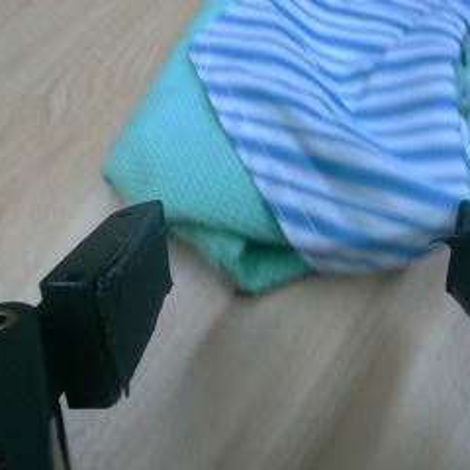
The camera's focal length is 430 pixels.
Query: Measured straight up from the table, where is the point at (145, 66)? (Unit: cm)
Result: Approximately 0.0 cm
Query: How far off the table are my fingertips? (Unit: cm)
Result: Approximately 2.0 cm
